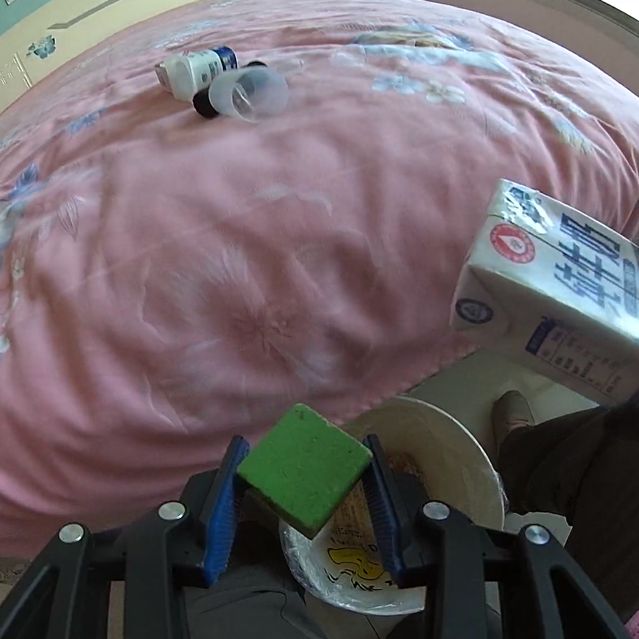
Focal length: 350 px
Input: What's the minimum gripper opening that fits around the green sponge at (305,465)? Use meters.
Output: ~0.029 meters.
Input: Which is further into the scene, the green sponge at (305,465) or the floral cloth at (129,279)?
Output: The floral cloth.
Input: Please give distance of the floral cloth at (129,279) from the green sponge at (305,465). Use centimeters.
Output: ~15.0 centimeters.
